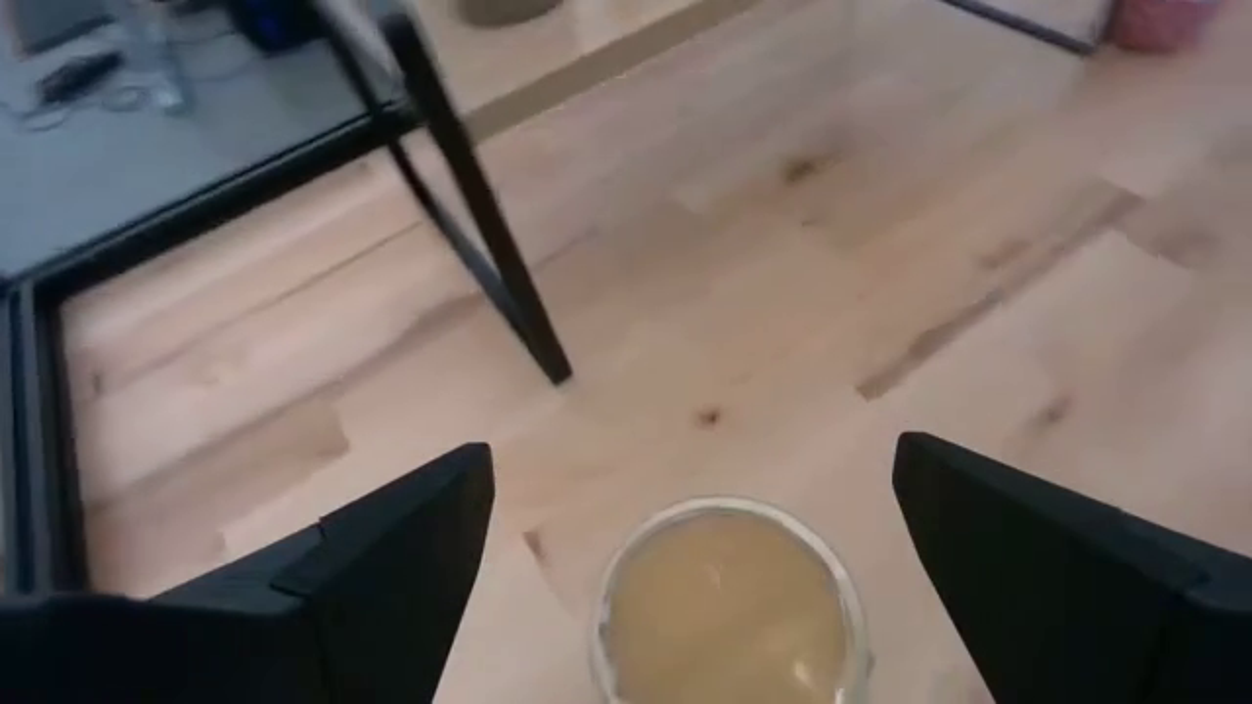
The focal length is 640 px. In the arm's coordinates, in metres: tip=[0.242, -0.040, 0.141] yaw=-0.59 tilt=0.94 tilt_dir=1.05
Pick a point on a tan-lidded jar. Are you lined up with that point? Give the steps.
Tan-lidded jar: pixel (728, 626)
Going straight down, the gripper lands at: (695, 545)
Offset right in the picture ≈ 0.007 m
Offset up in the picture ≈ -0.017 m
Picture right, in the arm's axes = (cos(yaw), sin(yaw)) = (cos(-0.59), sin(-0.59)) = (0.831, -0.556)
Picture up, in the arm's axes = (-sin(yaw), cos(yaw)) = (0.556, 0.831)
Move = offset right × picture right + offset up × picture up = 0.007 × (0.831, -0.556) + (-0.017) × (0.556, 0.831) = (-0.004, -0.018) m
Goal = tip + move = (0.242, -0.040) + (-0.004, -0.018) = (0.238, -0.058) m
Distance to move = √((-0.004)² + (-0.018)²) = 0.018 m
Lined up (within 0.02 m)? 0.018 < 0.02, so yes
